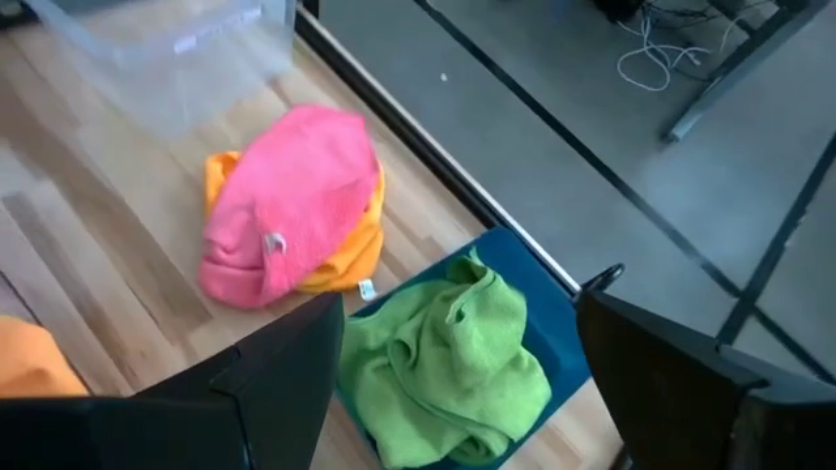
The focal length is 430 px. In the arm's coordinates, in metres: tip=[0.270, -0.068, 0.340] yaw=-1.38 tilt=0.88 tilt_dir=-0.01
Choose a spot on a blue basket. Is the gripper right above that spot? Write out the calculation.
Blue basket: at (555, 332)
Where the gripper would land: (358, 417)
Gap right in the image ≈ 0.220 m
Gap up in the image ≈ 0.098 m
Image right, in the arm's axes = (cos(yaw), sin(yaw)) = (cos(-1.38), sin(-1.38)) = (0.190, -0.982)
Image up, in the arm's axes = (-sin(yaw), cos(yaw)) = (0.982, 0.190)
Move = gap right * image right + gap up * image up = 0.220 * (0.190, -0.982) + 0.098 * (0.982, 0.190) = (0.138, -0.197) m
Target = tip + move = (0.270, -0.068) + (0.138, -0.197) = (0.408, -0.265) m
Length of the move = sqrt(0.138^2 + (-0.197)^2) = 0.241 m
Lined up (within 0.02 m)? 0.241 >= 0.02, so no
